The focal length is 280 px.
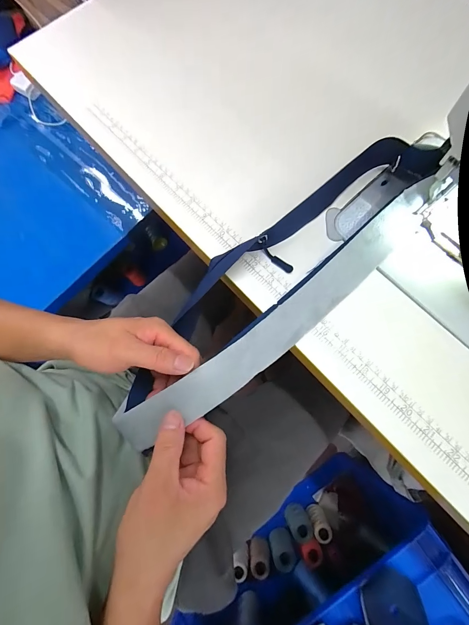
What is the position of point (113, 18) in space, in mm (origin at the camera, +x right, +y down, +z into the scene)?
(-199, -484, 454)

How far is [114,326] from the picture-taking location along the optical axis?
251 mm

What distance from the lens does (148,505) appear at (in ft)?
0.668

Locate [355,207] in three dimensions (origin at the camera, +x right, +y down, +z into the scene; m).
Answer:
(0.138, -0.119, 0.313)

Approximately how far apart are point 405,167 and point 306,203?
0.452 feet

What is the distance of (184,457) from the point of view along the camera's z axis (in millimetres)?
260

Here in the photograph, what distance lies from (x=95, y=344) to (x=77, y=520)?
0.467 ft

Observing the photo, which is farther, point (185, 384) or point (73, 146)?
point (73, 146)

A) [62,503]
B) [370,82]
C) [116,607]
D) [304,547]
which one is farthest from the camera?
[304,547]

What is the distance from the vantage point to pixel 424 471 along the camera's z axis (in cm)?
24.3

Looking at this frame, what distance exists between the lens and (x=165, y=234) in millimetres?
1083

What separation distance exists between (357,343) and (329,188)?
16.3 centimetres

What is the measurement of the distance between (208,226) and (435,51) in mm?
564

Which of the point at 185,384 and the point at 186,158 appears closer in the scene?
the point at 185,384

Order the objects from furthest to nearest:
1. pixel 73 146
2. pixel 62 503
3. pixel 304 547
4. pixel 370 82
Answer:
1. pixel 304 547
2. pixel 73 146
3. pixel 370 82
4. pixel 62 503

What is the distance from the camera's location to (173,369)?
246 millimetres

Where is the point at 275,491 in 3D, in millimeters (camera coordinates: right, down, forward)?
(56, 244, 377)

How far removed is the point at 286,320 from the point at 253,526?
29.6 cm

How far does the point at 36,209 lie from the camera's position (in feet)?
2.160

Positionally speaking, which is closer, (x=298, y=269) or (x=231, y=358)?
(x=231, y=358)

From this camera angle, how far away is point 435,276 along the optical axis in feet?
0.965

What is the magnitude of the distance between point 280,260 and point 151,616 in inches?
12.30

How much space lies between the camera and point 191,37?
1.732 ft
